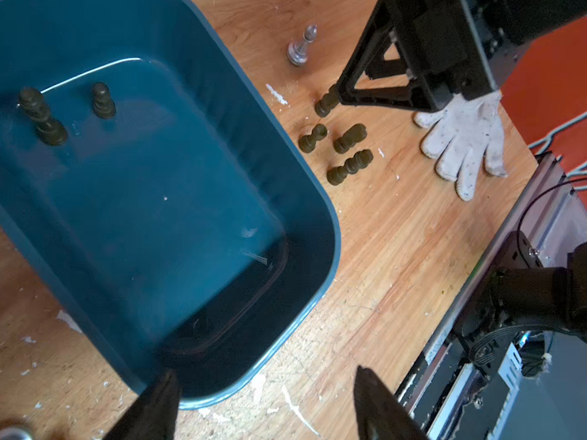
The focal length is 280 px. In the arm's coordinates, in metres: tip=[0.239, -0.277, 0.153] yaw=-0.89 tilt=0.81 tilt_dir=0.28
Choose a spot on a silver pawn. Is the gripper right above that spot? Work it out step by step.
Silver pawn: pixel (298, 46)
Going straight down, the gripper lands at: (196, 338)
Offset right in the picture ≈ 0.087 m
Offset up in the picture ≈ 0.268 m
Picture right, in the arm's axes = (cos(yaw), sin(yaw)) = (cos(-0.89), sin(-0.89)) = (0.629, -0.777)
Picture up, in the arm's axes = (-sin(yaw), cos(yaw)) = (0.777, 0.629)
Move = offset right × picture right + offset up × picture up = 0.087 × (0.629, -0.777) + 0.268 × (0.777, 0.629) = (0.263, 0.101) m
Target = tip + move = (0.239, -0.277) + (0.263, 0.101) = (0.502, -0.176) m
Distance to move = √(0.263² + 0.101²) = 0.282 m
Lined up (within 0.02 m)? 0.282 ≥ 0.02, so no
